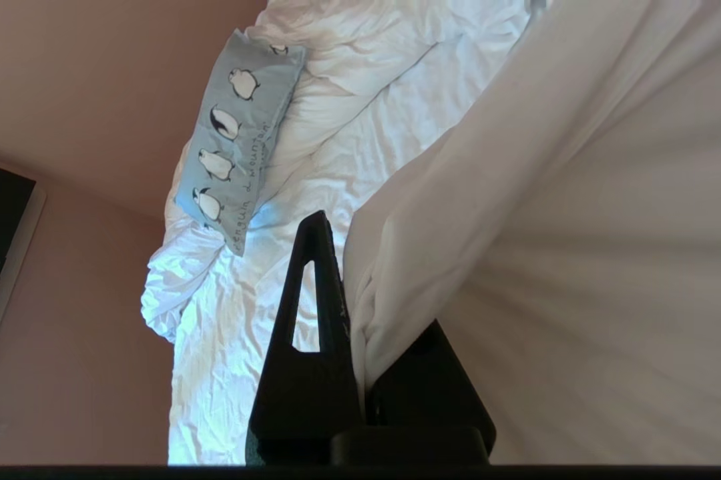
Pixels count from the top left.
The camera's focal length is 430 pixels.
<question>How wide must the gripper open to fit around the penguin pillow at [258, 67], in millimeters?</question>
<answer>229</answer>
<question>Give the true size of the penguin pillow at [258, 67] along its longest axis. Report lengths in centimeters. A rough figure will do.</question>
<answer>53</answer>
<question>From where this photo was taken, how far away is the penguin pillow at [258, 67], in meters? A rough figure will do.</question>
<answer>1.09</answer>
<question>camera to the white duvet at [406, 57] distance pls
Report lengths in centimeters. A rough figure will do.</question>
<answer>94</answer>
